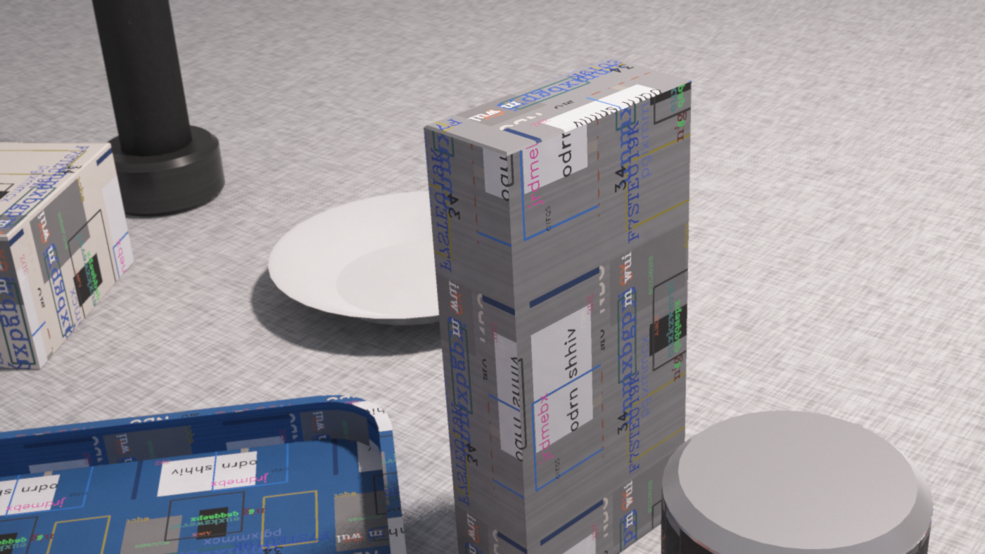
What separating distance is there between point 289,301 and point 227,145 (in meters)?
0.249

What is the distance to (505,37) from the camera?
42.81 inches

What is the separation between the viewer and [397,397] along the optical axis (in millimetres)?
591

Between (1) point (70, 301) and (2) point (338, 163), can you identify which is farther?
(2) point (338, 163)

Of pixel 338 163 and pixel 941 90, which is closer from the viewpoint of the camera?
pixel 338 163

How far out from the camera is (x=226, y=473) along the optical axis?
0.540 meters

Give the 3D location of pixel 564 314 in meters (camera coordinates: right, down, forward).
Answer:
(0.023, 0.012, 0.419)

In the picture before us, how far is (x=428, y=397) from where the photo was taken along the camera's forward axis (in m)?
0.590

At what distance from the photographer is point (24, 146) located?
70.2 cm

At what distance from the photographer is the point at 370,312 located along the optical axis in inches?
25.75

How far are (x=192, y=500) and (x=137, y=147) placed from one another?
1.061 feet

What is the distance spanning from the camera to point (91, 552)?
498 millimetres

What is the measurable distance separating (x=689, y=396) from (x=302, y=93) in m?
0.506

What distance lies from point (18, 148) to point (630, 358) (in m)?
0.405

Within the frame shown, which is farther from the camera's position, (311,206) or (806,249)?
(311,206)

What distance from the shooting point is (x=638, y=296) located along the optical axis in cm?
44.4

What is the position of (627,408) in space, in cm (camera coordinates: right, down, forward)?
(4.8, 4.7, 46.0)
